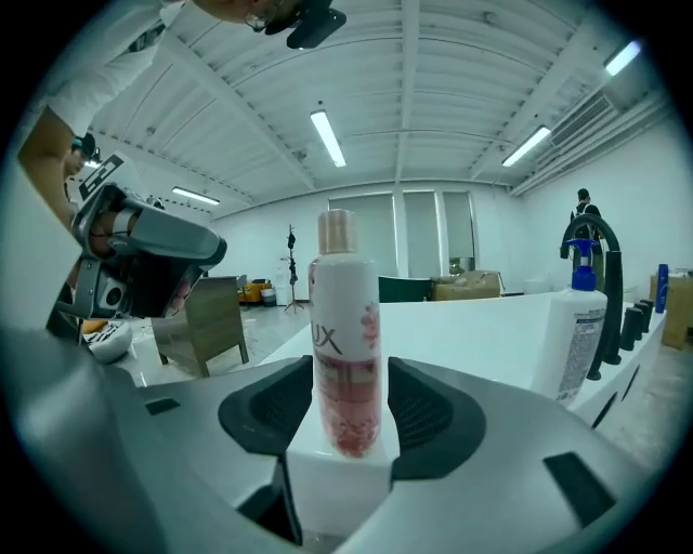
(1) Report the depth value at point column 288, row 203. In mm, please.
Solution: 4005 millimetres.
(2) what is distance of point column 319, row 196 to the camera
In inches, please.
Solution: 152.4 inches.
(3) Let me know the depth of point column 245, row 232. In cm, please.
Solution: 427.3 centimetres.
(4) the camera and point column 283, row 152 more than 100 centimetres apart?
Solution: Yes.
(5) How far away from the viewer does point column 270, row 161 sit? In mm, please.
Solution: 2618 millimetres.
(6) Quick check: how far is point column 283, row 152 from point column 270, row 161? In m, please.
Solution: 0.574 metres.
